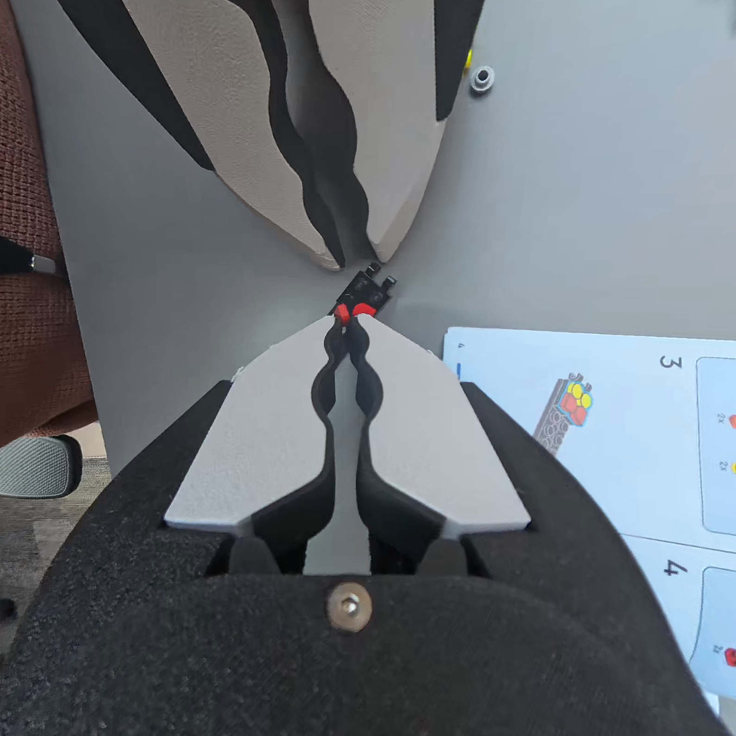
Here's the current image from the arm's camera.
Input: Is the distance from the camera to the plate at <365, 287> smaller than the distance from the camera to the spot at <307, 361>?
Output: No
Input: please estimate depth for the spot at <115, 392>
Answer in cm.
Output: 18.9 centimetres
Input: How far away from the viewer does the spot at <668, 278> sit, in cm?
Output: 12.8 centimetres
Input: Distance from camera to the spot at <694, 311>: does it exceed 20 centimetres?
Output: No
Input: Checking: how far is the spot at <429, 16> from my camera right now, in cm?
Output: 7.5 centimetres
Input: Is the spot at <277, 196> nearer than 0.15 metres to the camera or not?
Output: Yes
